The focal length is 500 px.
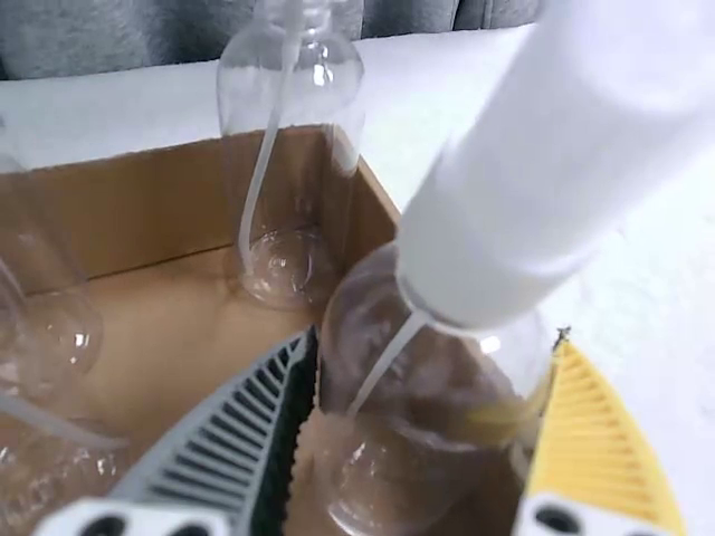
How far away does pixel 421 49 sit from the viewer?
414mm

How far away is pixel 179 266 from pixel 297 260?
60 millimetres

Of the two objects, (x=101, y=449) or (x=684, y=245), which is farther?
(x=684, y=245)

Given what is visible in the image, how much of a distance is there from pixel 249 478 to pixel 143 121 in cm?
30.1

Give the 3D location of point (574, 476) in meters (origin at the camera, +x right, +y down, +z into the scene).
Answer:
(0.034, 0.033, 0.081)

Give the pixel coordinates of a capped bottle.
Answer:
[430, 448]

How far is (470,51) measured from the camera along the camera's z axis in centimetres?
41.5

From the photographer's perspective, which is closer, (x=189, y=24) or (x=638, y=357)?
(x=638, y=357)

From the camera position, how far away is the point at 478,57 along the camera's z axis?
0.41 m

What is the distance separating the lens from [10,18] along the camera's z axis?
0.27 m

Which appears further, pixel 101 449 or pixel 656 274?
pixel 656 274

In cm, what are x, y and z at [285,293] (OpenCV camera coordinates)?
(-3.6, 1.1, 23.5)

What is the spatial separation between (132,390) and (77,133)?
19.3 cm

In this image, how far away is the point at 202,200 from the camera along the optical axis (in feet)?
0.74

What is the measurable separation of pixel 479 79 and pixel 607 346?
0.797 ft

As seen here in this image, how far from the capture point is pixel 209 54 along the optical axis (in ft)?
1.17

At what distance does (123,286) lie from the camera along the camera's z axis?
23.5 cm

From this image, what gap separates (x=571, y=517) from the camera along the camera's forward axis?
0.07 m
